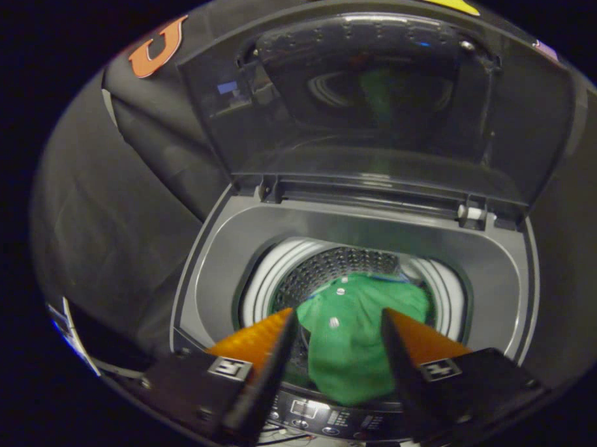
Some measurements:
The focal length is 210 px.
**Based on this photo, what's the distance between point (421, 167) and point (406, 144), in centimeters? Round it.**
3 cm.

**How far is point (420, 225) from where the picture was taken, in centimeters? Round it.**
18 cm.

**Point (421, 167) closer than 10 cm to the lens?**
Nope.

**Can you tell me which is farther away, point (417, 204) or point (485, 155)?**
Point (417, 204).

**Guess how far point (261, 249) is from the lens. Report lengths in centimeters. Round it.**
31 cm.

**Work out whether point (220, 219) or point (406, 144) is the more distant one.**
Point (220, 219).

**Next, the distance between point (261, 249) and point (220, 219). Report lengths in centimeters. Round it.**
8 cm.

